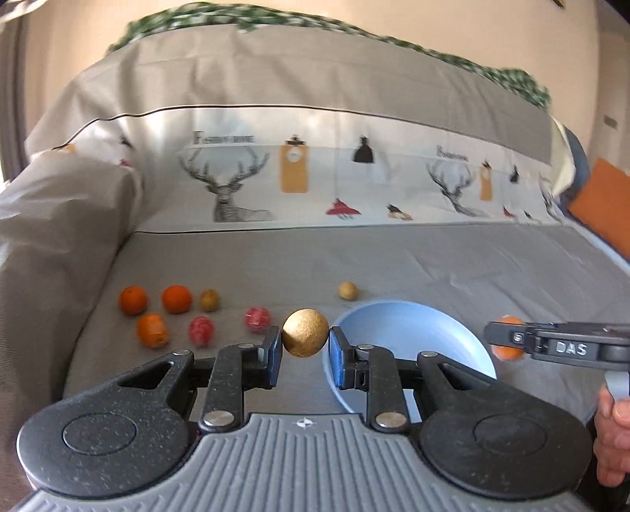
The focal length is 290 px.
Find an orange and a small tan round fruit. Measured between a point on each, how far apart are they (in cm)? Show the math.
Orange: pixel (132, 299), depth ≈ 31.3 cm
Small tan round fruit: pixel (305, 329), depth ≈ 13.6 cm
Gap across the image ≈ 21.4 cm
Depth gap = 31.3 - 13.6 = 17.7 cm
Distance = sqrt(gap across the image^2 + depth gap^2) = sqrt(21.4^2 + 17.7^2) = 27.8 cm
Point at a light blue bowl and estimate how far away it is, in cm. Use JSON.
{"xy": [405, 327], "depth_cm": 35.2}
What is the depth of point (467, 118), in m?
0.690
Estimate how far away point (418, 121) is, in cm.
65.6
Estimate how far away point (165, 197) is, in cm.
55.5
